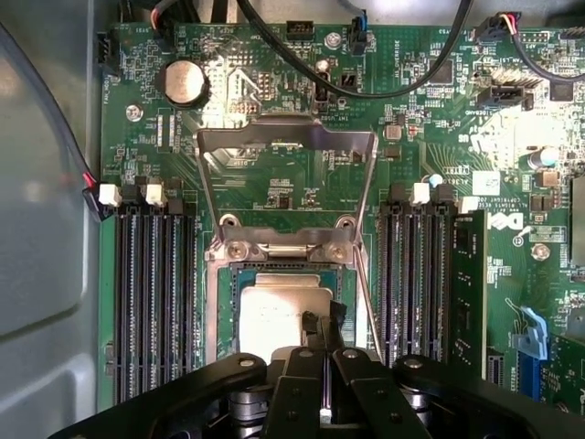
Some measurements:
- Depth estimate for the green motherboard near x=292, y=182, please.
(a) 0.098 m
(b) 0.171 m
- (b)
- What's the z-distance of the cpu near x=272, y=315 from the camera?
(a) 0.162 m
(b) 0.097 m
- (a)
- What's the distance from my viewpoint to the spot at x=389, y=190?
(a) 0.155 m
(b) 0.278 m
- (a)
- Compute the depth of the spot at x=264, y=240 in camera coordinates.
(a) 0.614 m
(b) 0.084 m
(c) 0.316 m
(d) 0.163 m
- (d)
